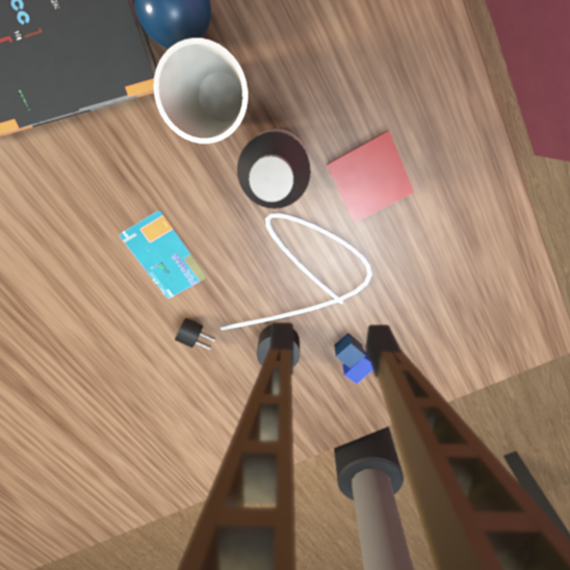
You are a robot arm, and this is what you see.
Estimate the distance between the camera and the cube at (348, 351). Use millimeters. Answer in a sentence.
By my estimate, the cube at (348, 351) is 429 millimetres from the camera.
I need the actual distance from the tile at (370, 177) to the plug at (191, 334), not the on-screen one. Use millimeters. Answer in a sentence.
Going straight from the tile at (370, 177) to the plug at (191, 334) covers 250 millimetres.
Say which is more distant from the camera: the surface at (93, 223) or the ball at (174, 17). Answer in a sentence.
Of the surface at (93, 223) and the ball at (174, 17), the camera is farther from the surface at (93, 223).
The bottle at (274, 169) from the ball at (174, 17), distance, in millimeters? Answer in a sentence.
The distance separating the bottle at (274, 169) and the ball at (174, 17) is roughly 137 millimetres.
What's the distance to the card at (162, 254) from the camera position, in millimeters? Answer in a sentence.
In camera coordinates, the card at (162, 254) has a depth of 411 millimetres.
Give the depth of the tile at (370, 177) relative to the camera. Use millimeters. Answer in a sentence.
Seen from the camera, the tile at (370, 177) lies at a depth of 368 millimetres.
